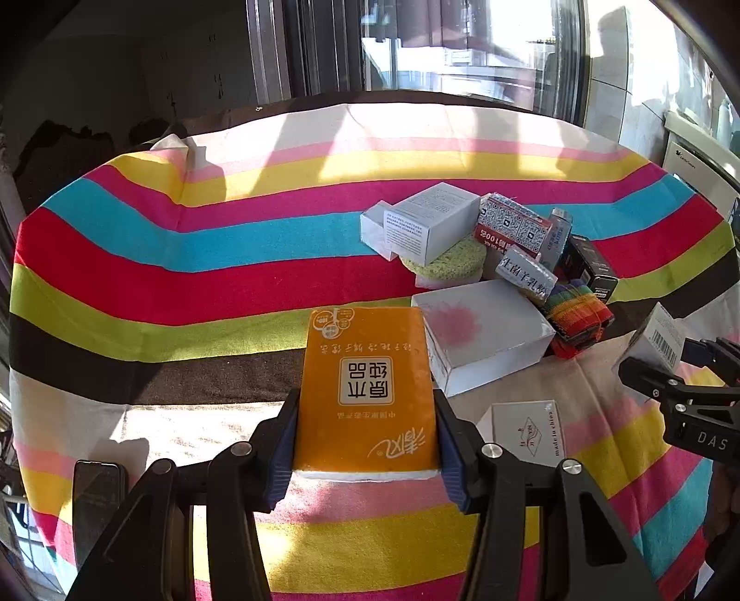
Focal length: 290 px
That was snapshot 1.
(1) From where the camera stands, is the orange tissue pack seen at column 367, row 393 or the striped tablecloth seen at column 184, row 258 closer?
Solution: The orange tissue pack
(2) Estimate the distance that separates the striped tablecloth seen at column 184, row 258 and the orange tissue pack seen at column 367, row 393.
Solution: 0.282 m
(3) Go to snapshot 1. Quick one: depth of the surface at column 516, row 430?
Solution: 0.107 m
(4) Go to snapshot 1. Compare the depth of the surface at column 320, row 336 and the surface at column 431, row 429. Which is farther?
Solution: The surface at column 320, row 336
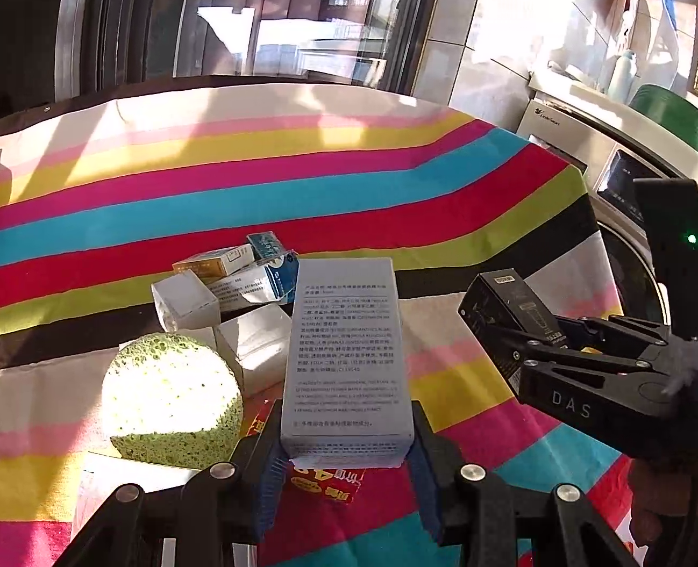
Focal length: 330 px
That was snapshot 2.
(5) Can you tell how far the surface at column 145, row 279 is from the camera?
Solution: 0.261 m
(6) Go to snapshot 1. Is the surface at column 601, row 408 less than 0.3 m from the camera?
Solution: Yep
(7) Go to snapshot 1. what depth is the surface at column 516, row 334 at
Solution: 0.170 m
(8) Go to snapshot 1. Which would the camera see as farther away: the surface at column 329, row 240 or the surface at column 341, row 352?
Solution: The surface at column 329, row 240
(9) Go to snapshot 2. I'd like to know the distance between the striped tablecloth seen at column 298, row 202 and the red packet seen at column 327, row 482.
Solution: 0.322 m
